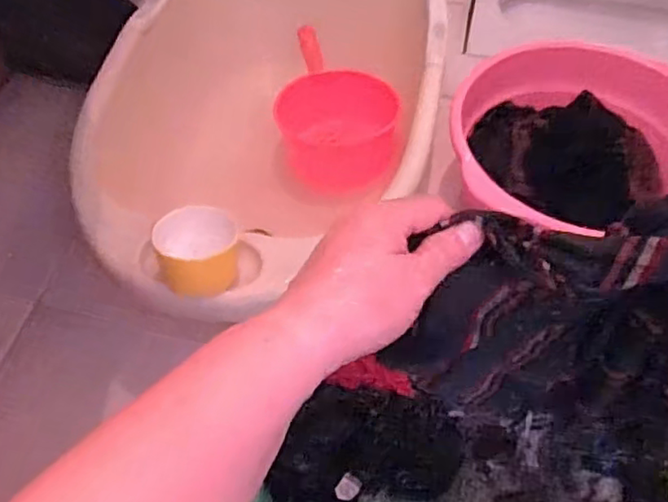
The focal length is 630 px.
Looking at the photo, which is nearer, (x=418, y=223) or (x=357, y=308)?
(x=357, y=308)

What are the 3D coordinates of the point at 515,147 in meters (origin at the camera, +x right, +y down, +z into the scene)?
(0.282, -0.160, 0.985)

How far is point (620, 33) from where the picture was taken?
1437mm

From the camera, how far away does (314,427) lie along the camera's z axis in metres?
0.71

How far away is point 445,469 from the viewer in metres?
0.70

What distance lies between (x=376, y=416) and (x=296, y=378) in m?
0.44

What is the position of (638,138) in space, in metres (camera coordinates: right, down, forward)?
(0.488, -0.181, 1.018)

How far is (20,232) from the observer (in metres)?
1.04

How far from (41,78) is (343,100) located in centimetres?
57.8

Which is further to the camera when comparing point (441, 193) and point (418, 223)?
point (441, 193)

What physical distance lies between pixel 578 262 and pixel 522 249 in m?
0.03

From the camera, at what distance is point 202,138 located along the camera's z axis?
1.13 m

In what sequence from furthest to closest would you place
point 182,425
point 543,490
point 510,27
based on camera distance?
point 510,27, point 543,490, point 182,425

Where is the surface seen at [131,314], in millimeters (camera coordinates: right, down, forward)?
(-318, 99, 995)

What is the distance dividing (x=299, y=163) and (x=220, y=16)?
29.0 centimetres

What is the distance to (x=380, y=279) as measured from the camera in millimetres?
322

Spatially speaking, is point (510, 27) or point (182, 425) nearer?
point (182, 425)

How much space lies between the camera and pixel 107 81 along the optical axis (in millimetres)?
880

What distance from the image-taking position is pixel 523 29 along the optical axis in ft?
4.82

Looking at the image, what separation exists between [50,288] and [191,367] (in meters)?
0.75

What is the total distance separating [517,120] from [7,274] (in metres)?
0.84

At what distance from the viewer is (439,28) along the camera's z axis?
0.98 m

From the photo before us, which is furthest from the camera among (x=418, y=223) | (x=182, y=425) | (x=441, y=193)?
(x=441, y=193)
